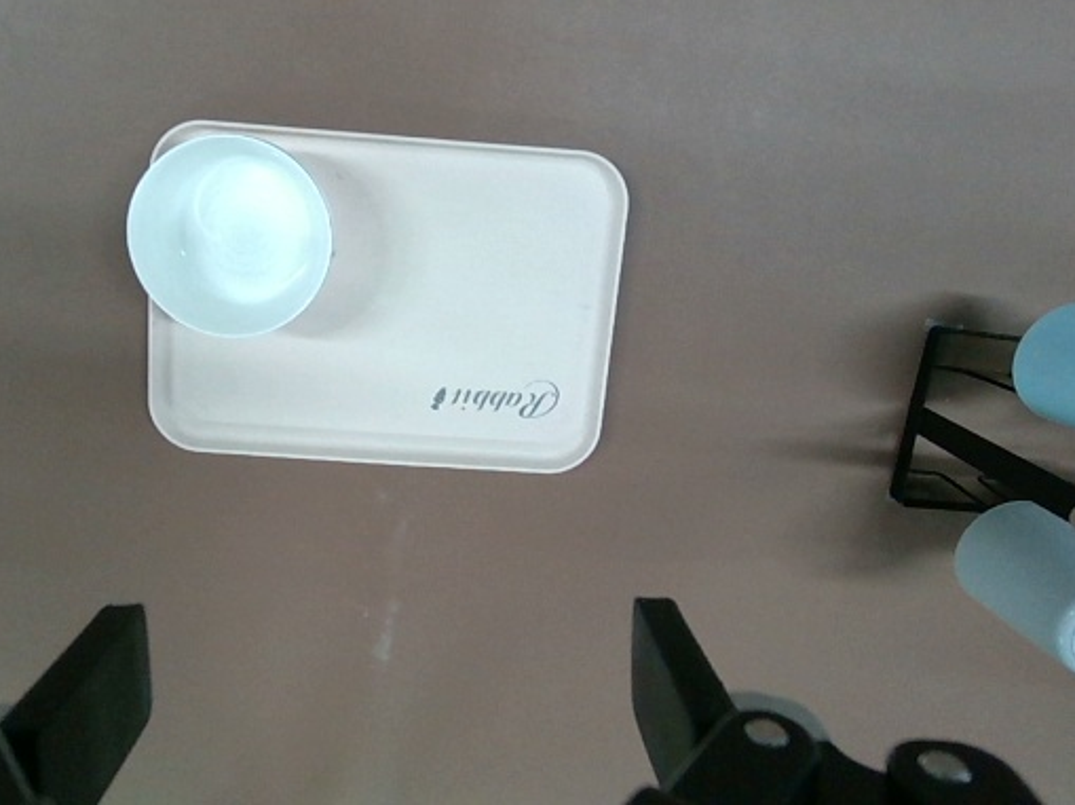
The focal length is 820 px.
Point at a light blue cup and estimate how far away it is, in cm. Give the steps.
Location: (1065, 351)
Endpoints: (1063, 307), (1063, 423)
Apparent span = 423 − 307 = 116 px
True span ≈ 6.7 cm
Depth = focal length × true span ÷ apparent span = 820 × 6.7 ÷ 116 = 47.4 cm
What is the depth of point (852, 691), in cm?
62.1
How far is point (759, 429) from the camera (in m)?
0.576
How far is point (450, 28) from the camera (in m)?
0.513
